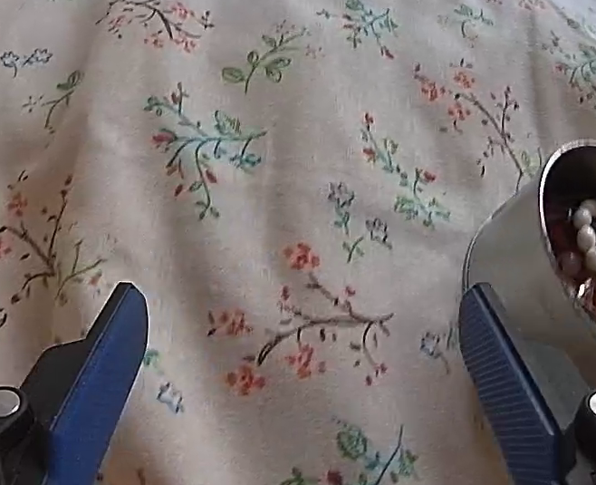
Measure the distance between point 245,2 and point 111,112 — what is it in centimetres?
9.8

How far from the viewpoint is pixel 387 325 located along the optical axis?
0.603ft

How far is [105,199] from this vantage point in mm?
173

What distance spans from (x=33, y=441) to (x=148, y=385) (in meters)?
0.07

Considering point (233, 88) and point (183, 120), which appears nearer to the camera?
point (183, 120)

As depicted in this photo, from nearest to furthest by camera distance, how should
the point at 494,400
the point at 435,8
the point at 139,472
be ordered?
the point at 494,400 → the point at 139,472 → the point at 435,8

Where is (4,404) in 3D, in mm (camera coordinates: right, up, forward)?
(-46, -27, 77)

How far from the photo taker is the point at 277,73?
22.3 centimetres

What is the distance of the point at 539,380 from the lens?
82 millimetres

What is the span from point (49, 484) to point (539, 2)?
0.34m

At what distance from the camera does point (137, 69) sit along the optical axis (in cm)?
20.3

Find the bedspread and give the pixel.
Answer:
(212,66)

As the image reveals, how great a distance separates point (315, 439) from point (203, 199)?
0.09 meters

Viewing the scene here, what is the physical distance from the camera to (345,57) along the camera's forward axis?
0.772 ft

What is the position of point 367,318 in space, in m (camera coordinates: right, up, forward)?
(0.022, -0.025, 0.181)

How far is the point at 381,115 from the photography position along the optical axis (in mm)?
231

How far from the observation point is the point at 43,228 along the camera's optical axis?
0.18 metres

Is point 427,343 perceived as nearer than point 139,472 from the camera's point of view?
No
